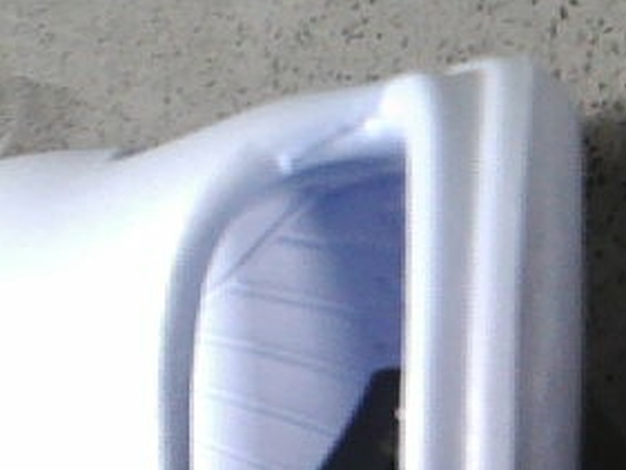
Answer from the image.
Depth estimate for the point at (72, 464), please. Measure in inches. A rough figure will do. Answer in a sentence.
Its depth is about 6 inches.
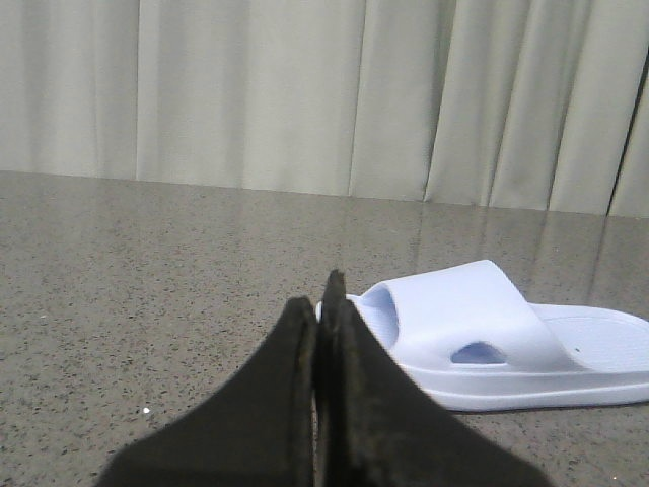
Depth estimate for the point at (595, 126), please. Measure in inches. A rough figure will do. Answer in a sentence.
Its depth is about 29 inches.
